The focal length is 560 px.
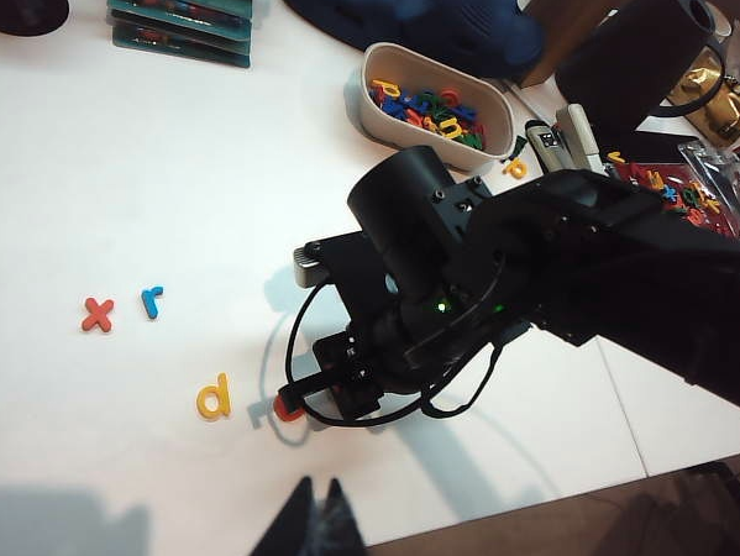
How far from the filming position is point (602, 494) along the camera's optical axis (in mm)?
1416

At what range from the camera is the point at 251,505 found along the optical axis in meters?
0.405

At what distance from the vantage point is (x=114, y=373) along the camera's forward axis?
1.337 feet

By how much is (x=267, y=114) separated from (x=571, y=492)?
18.31 inches

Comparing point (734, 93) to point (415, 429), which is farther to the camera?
point (734, 93)

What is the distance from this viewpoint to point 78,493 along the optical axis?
1.207 feet

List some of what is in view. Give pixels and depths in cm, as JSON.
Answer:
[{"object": "yellow letter", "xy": [214, 399], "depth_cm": 42.6}]

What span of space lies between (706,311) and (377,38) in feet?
1.798

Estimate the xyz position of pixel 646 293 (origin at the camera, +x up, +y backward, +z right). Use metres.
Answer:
(-0.006, -0.204, 0.101)

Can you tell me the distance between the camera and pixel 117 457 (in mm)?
385

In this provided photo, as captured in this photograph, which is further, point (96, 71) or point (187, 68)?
point (187, 68)

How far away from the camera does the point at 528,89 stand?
76.8 centimetres

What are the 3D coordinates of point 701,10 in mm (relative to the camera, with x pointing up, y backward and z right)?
(344, -716, 425)

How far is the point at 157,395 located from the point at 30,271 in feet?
0.430

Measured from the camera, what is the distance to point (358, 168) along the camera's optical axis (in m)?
0.586

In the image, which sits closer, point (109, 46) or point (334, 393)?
point (334, 393)

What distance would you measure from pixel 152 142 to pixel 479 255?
1.205 ft

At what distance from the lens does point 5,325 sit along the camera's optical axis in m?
0.393
